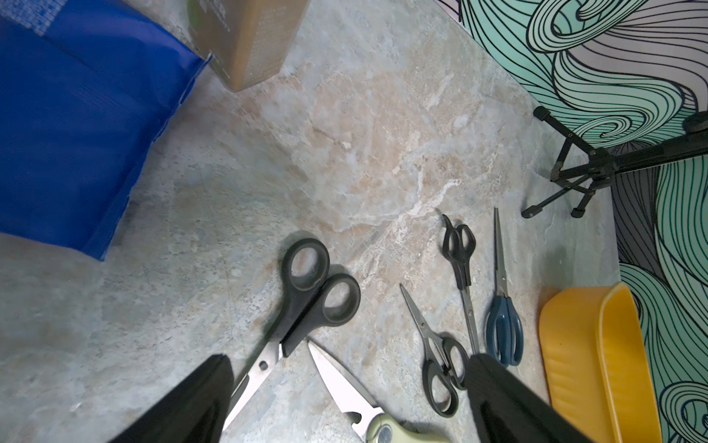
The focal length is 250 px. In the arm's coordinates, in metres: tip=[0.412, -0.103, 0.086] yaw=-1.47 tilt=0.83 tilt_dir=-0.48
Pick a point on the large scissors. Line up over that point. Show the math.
Large scissors: at (306, 314)
Going straight down, the gripper lands at: (290, 333)
Gap right in the picture: about 0.009 m
Gap up in the picture: about 0.010 m
Picture right, in the arm's axes = (cos(yaw), sin(yaw)) = (cos(-1.47), sin(-1.47)) = (0.101, -0.995)
Picture up, in the arm's axes = (-sin(yaw), cos(yaw)) = (0.995, 0.101)
Move = gap right * picture right + gap up * picture up = 0.009 * (0.101, -0.995) + 0.010 * (0.995, 0.101) = (0.011, -0.008) m
Target = tip + move = (0.412, -0.103) + (0.011, -0.008) = (0.423, -0.111) m
Length of the move = sqrt(0.011^2 + (-0.008)^2) = 0.014 m
Lined up to begin with (within 0.02 m)? 0.014 < 0.02, so yes
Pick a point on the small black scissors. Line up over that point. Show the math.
Small black scissors: at (441, 370)
Going straight down, the gripper lands at: (290, 333)
Gap right in the picture: about 0.144 m
Gap up in the picture: about -0.046 m
Picture right, in the arm's axes = (cos(yaw), sin(yaw)) = (cos(-1.47), sin(-1.47)) = (0.101, -0.995)
Picture up, in the arm's axes = (-sin(yaw), cos(yaw)) = (0.995, 0.101)
Move = gap right * picture right + gap up * picture up = 0.144 * (0.101, -0.995) + (-0.046) * (0.995, 0.101) = (-0.031, -0.148) m
Target = tip + move = (0.412, -0.103) + (-0.031, -0.148) = (0.381, -0.251) m
Length of the move = sqrt((-0.031)^2 + (-0.148)^2) = 0.151 m
Lined up to begin with (within 0.02 m)? 0.151 >= 0.02, so no
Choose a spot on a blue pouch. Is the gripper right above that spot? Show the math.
Blue pouch: at (99, 74)
Going straight down, the gripper lands at: (290, 333)
Gap right in the picture: about -0.099 m
Gap up in the picture: about 0.115 m
Picture right, in the arm's axes = (cos(yaw), sin(yaw)) = (cos(-1.47), sin(-1.47)) = (0.101, -0.995)
Picture up, in the arm's axes = (-sin(yaw), cos(yaw)) = (0.995, 0.101)
Move = gap right * picture right + gap up * picture up = -0.099 * (0.101, -0.995) + 0.115 * (0.995, 0.101) = (0.104, 0.110) m
Target = tip + move = (0.412, -0.103) + (0.104, 0.110) = (0.516, 0.007) m
Length of the move = sqrt(0.104^2 + 0.110^2) = 0.151 m
Lined up (within 0.02 m)? 0.151 >= 0.02, so no
